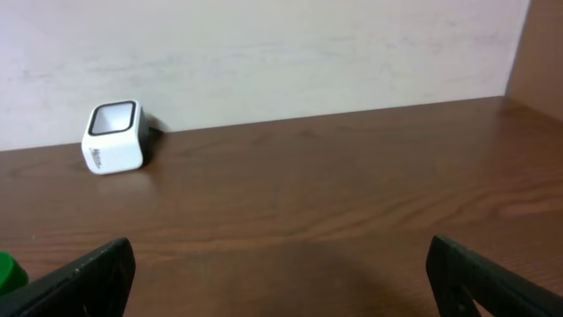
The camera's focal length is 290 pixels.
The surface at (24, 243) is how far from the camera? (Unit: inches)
14.0
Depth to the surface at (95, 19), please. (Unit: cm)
48.5
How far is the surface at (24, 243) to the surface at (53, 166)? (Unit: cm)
21.5
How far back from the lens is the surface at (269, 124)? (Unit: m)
0.581
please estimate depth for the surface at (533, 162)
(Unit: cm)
39.1
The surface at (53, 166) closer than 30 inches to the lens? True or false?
true
